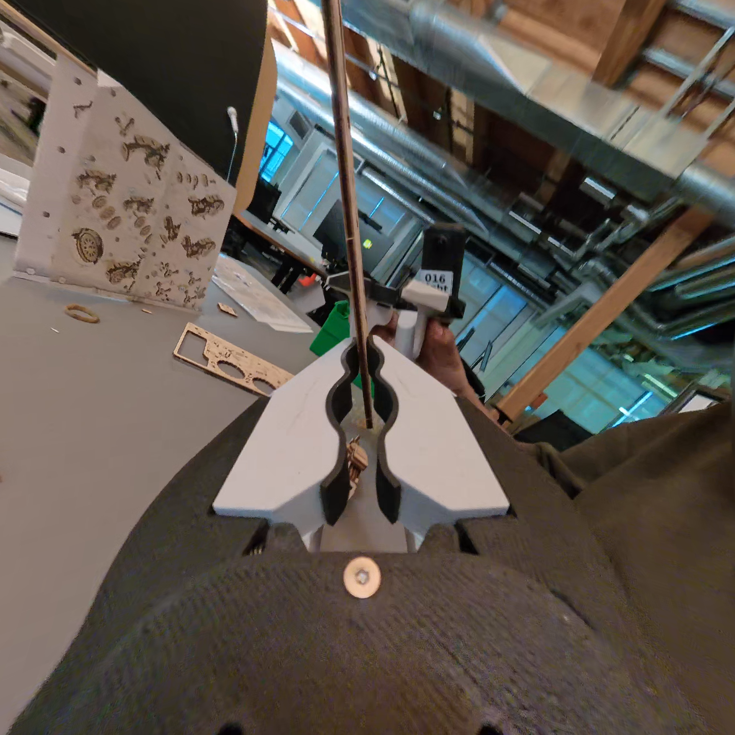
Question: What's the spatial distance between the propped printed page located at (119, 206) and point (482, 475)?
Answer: ~35.5 cm

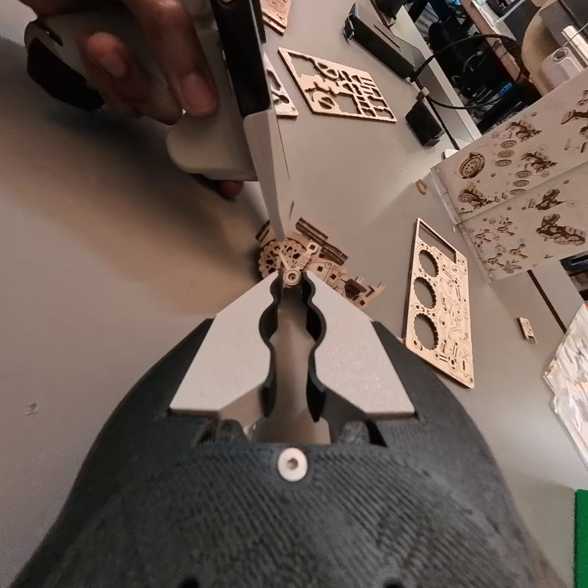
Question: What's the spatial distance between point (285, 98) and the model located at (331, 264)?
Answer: ~20.4 cm

